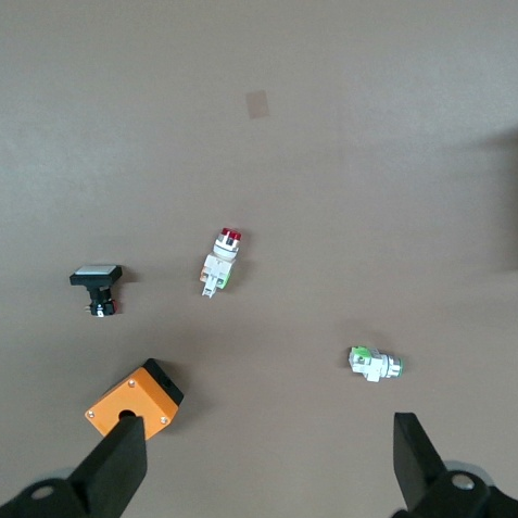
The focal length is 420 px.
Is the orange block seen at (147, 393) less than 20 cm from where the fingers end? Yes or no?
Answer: no
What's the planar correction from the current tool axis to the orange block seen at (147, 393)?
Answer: 16.9 cm left, 11.7 cm down
